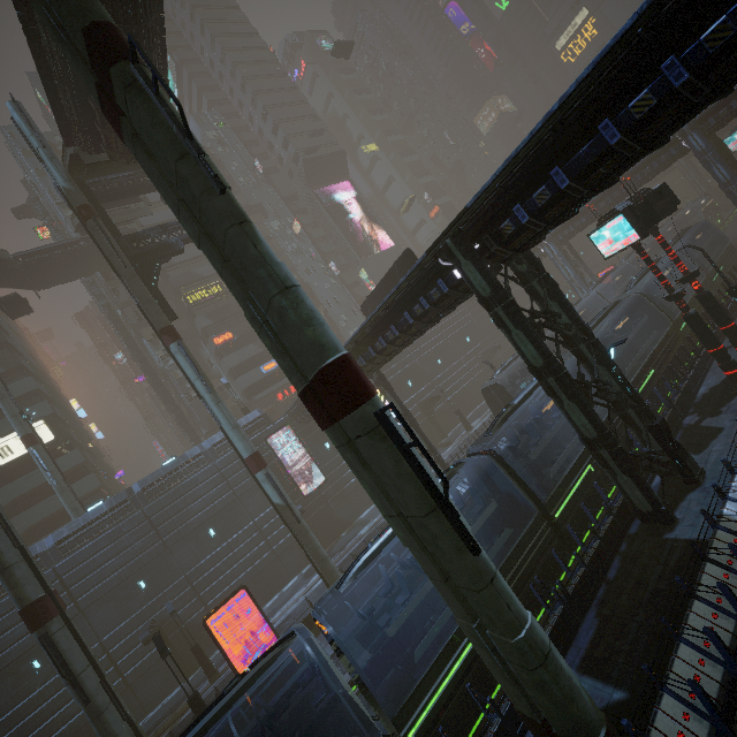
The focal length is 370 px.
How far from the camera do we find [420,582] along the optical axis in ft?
40.5

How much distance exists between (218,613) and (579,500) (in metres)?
27.9

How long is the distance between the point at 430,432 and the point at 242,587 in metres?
26.6

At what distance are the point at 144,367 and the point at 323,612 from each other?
35.1 metres

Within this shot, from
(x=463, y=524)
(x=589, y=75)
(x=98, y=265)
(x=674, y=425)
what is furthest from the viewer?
(x=98, y=265)

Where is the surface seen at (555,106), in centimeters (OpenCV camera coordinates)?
(419, -587, 826)

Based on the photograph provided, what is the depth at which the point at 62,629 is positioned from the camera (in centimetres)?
1592

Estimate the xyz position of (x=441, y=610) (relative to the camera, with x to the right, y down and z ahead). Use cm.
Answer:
(250, 829, 1260)

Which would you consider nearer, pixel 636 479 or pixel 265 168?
pixel 636 479

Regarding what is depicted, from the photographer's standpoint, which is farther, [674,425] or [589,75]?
[674,425]

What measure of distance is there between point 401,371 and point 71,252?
36551 mm

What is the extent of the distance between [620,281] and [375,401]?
125 ft

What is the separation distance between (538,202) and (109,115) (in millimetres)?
11394

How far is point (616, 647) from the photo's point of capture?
972 cm

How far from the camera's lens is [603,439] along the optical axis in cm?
1221

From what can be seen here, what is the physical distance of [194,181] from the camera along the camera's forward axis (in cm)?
778

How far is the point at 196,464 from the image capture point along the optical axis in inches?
1237

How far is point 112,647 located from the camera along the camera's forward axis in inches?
1002

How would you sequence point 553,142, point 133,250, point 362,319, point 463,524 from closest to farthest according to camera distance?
point 463,524 → point 553,142 → point 133,250 → point 362,319

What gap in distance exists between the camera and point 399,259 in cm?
2298

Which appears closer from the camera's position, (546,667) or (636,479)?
(546,667)

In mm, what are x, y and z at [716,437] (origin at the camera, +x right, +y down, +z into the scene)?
(13581, 2671, 14367)

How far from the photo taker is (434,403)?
130ft
